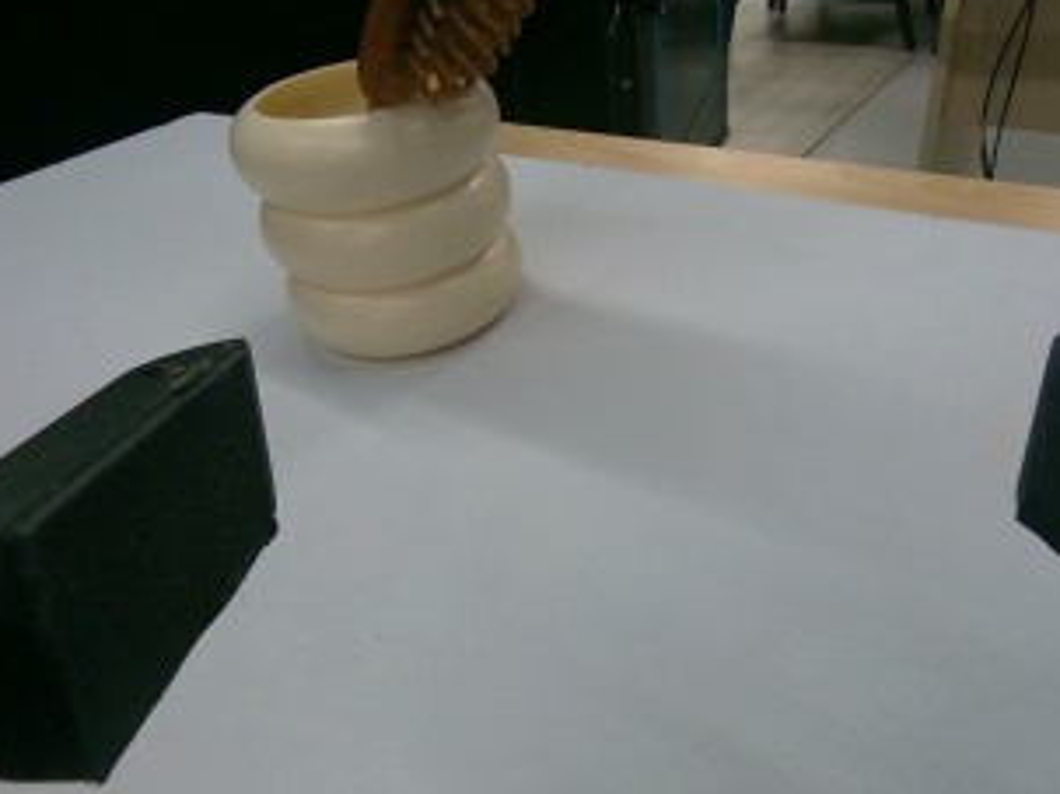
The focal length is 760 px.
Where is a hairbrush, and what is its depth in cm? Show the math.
Position in the image: (446, 19)
Edges: (362, 33), (519, 33)
Apparent size = 519 - 362 = 157 px
Physical size ≈ 5.4 cm
Distance from the camera = focal length · physical size / apparent size = 760 · 5.4 / 157 = 26.1 cm
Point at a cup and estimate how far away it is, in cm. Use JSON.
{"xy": [379, 208], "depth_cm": 27.6}
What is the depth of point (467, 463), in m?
0.262
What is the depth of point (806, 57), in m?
3.074
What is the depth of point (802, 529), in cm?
22.3
